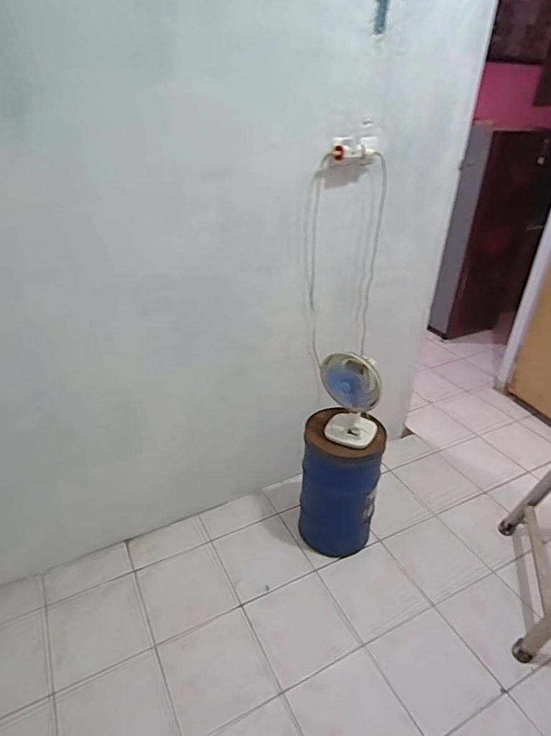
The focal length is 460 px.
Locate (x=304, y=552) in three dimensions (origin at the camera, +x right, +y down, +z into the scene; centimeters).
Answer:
(11.5, 73.2, 182.0)

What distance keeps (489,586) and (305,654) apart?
70.3cm

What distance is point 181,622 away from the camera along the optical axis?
60.99 inches

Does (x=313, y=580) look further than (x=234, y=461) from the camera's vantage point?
No

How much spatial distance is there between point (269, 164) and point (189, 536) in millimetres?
1414

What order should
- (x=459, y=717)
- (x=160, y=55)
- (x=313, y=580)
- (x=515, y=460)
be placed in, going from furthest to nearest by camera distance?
(x=515, y=460)
(x=313, y=580)
(x=459, y=717)
(x=160, y=55)

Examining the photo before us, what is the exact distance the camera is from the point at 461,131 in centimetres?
170.4

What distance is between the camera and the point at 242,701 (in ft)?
4.541

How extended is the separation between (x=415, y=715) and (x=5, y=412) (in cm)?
156.9

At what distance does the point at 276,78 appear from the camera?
1.301m

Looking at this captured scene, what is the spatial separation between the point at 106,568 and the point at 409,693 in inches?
44.11

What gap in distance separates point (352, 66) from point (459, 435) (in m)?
1.790

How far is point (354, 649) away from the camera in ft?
4.965

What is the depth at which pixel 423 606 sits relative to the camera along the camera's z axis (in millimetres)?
1604

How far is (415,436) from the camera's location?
8.033 ft

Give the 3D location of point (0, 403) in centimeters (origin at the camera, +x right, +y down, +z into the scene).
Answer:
(-88.3, 11.5, 147.4)

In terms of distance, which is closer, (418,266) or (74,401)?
(74,401)

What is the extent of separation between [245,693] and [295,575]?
1.394 ft

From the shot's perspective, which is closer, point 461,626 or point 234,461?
point 461,626

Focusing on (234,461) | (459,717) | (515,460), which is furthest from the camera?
(515,460)

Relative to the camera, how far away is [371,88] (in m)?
1.458

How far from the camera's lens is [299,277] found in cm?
164.7

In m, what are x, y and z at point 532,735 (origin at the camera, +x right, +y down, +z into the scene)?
(0.725, 1.036, 1.295)
